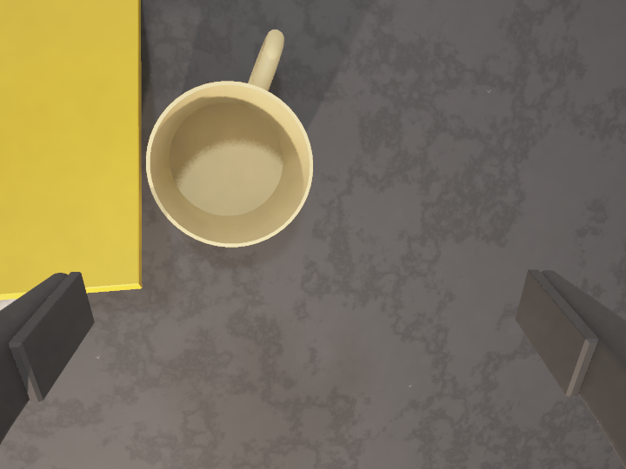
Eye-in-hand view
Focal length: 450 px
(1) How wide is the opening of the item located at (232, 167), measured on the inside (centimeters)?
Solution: 8.3 cm
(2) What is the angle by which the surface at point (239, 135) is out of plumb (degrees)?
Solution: 90°
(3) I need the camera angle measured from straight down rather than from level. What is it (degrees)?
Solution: 17°
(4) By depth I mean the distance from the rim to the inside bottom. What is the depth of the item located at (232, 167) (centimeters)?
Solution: 7.2 cm
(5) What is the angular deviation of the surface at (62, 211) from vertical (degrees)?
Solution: 58°
